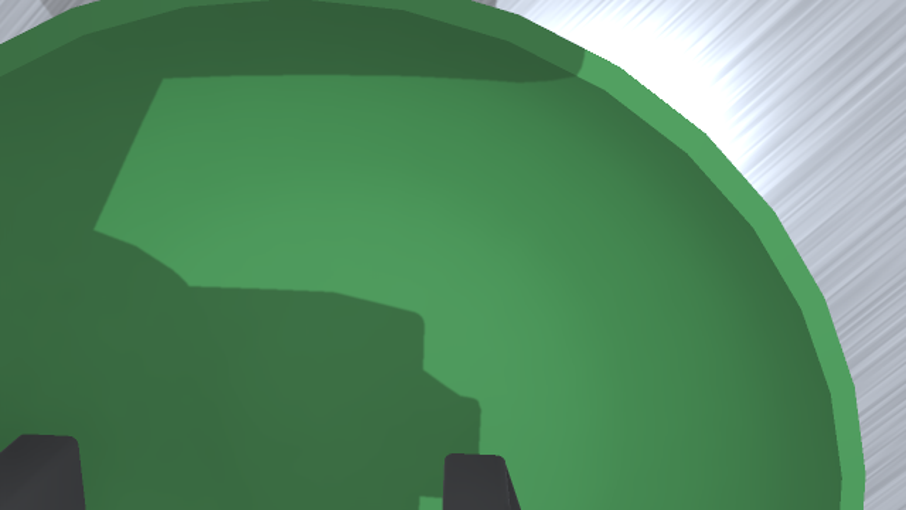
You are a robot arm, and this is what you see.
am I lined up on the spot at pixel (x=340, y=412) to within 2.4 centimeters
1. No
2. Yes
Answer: 2.
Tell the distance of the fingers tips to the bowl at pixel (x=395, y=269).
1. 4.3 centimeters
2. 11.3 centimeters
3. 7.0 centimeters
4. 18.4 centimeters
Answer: 1.
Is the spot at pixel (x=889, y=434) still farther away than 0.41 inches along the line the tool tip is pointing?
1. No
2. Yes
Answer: 2.
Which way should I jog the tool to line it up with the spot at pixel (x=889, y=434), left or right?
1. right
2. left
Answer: 1.
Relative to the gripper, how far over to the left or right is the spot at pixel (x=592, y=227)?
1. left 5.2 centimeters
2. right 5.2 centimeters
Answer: 2.
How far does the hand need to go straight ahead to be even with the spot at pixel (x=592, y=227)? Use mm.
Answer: 7 millimeters.
